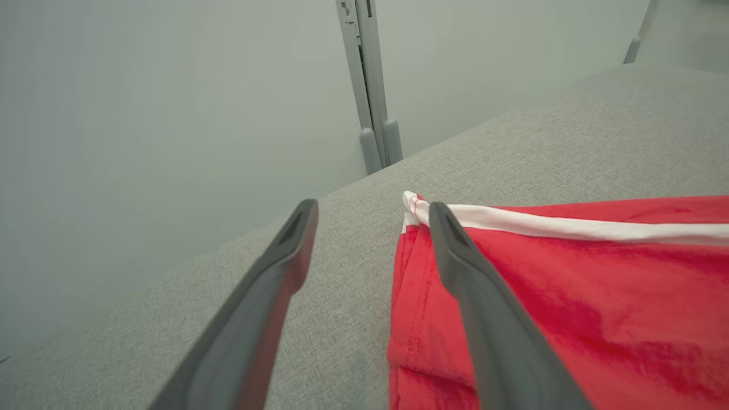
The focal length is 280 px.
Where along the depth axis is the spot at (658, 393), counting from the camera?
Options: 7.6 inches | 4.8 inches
4.8 inches

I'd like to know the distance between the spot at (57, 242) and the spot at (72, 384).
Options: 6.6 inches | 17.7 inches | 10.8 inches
17.7 inches

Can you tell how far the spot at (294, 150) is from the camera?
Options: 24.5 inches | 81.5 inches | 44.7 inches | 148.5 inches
24.5 inches

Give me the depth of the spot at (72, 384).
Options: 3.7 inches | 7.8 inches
7.8 inches

